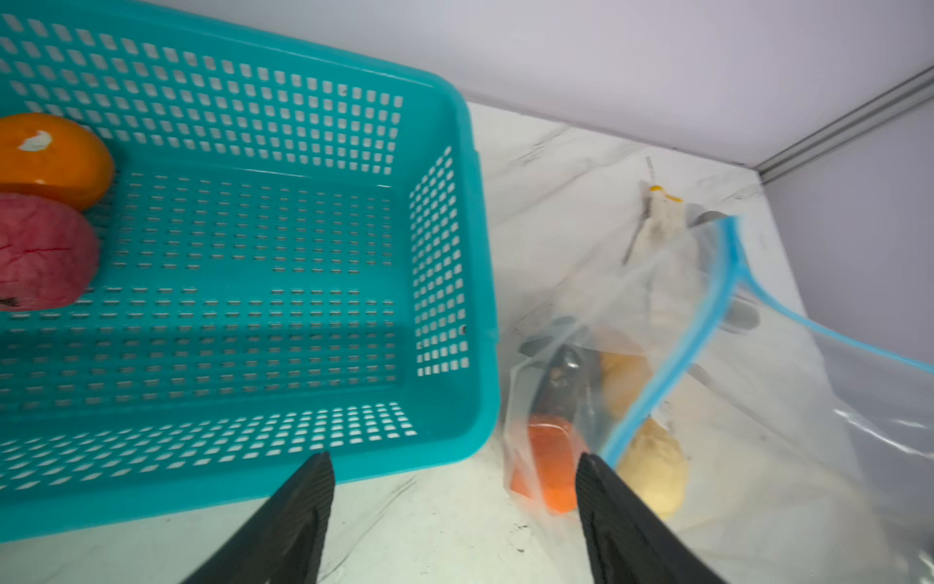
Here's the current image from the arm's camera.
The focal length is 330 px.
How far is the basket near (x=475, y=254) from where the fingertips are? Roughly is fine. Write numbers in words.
six inches

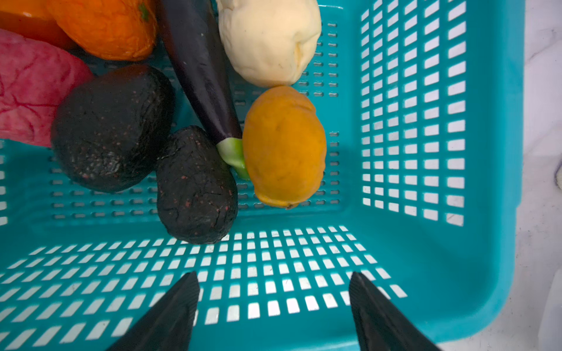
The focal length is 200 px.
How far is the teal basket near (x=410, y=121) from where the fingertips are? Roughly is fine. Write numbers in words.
six inches

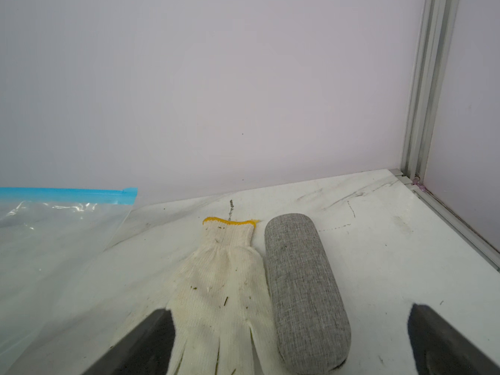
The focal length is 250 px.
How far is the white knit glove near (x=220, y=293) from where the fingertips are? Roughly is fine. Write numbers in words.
seven inches

